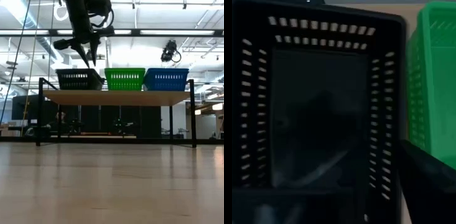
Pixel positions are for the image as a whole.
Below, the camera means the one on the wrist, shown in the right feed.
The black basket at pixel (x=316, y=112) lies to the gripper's left.
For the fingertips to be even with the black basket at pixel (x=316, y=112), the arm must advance 146 millimeters.
